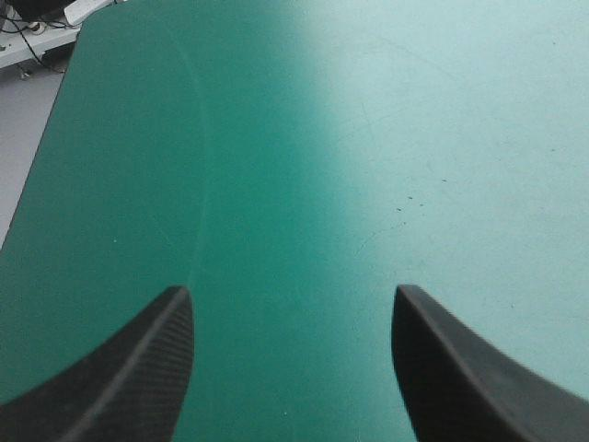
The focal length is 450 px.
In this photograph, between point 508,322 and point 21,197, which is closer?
point 508,322

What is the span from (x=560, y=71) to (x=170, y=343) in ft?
1.414

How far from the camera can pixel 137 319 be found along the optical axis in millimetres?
97

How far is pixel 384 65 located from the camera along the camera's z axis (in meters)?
0.471

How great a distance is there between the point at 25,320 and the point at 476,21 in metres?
0.513

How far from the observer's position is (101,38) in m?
0.656

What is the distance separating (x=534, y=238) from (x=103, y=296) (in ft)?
1.107

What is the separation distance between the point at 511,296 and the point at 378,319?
8.7 cm

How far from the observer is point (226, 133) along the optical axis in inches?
18.45

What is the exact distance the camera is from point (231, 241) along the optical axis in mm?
385

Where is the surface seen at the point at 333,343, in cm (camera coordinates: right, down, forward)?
(2.9, 9.9, 31.3)

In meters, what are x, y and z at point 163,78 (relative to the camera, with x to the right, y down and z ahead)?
(-0.156, -0.146, 0.556)

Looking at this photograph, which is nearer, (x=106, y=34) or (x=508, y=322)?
(x=508, y=322)

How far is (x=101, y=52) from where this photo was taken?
630 mm

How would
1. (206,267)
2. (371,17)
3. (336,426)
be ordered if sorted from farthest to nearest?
(371,17), (206,267), (336,426)

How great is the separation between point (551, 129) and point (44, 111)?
9.305 ft

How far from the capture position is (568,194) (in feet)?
1.099

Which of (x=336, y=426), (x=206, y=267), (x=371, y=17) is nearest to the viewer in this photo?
(x=336, y=426)

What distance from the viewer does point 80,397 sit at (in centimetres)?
7.0

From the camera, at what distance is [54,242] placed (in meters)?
0.434

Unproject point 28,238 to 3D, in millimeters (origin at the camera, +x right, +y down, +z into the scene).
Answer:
(-255, 39, 446)

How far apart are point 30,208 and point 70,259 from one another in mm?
96
